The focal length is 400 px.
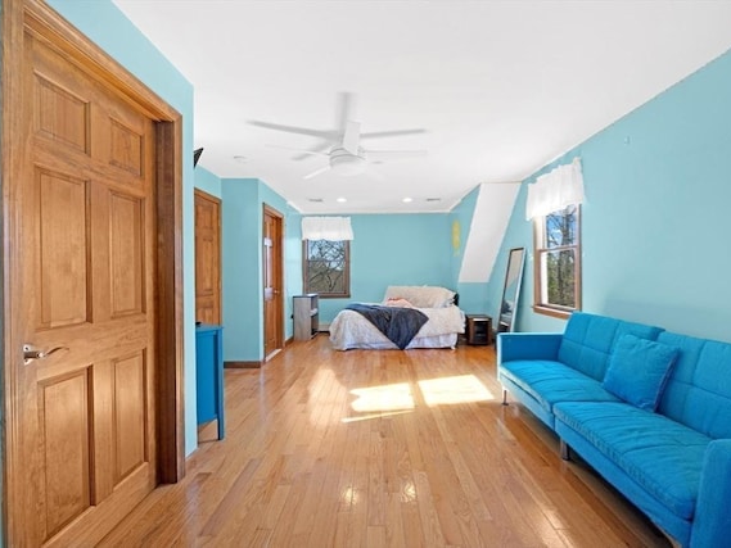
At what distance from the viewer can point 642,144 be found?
2881mm

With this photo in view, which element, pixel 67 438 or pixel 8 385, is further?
pixel 67 438

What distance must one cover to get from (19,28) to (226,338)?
417cm

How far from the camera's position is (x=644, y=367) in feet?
7.62

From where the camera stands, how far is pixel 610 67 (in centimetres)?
237

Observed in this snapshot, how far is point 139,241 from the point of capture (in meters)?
2.24

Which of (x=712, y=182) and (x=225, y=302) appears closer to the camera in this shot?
(x=712, y=182)

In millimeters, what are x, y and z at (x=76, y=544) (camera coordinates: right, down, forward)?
(-1228, 1153, 1744)

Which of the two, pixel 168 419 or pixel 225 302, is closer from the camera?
pixel 168 419

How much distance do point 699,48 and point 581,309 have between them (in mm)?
2318

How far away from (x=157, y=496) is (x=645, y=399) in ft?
9.20

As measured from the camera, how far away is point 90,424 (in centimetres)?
185

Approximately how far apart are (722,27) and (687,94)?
0.56 meters

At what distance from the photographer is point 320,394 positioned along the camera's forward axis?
13.1ft

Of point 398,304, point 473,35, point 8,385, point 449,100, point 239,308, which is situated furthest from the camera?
point 398,304

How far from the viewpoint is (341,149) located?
3.48 meters

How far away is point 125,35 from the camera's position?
77.7 inches

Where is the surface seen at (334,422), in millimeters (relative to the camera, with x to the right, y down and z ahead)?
(-245, 1196, 3226)

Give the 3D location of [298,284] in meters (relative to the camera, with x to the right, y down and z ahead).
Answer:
(-1.31, 0.20, 7.93)

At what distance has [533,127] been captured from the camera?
11.2 feet

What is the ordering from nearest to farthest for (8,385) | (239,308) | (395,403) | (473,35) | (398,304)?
(8,385) < (473,35) < (395,403) < (239,308) < (398,304)

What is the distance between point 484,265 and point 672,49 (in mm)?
4799

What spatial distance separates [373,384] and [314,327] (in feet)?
11.0
